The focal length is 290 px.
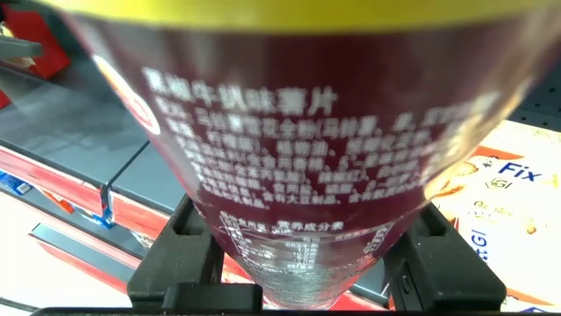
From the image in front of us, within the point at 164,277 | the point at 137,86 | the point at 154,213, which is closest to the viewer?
the point at 137,86

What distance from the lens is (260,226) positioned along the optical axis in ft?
0.205

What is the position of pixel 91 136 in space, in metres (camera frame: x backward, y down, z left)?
(-0.434, -0.032, 0.287)

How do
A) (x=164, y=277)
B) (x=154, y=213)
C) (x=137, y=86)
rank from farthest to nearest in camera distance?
(x=154, y=213), (x=164, y=277), (x=137, y=86)

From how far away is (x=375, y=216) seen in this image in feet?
0.196

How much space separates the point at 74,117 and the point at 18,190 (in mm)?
595

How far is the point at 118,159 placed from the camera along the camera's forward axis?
405mm

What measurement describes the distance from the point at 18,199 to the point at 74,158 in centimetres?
66.3

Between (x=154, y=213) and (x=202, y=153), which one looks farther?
(x=154, y=213)

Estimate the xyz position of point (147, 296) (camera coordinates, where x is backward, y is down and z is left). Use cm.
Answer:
(-7.0, 3.4, 3.2)

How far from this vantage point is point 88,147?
0.419 m

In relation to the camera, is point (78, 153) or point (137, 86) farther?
point (78, 153)

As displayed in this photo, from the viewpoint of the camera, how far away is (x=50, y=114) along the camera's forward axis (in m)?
0.468

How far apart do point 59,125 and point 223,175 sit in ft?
1.726

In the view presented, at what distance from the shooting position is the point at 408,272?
8.2 centimetres

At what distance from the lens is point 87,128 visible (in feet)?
1.463

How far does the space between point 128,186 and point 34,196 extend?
711 millimetres

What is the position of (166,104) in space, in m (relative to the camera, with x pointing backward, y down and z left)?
(-0.044, -0.008, 0.017)

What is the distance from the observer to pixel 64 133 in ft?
1.439

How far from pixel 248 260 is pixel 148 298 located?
2.7 centimetres

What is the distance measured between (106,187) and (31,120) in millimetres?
216

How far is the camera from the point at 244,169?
0.050 meters
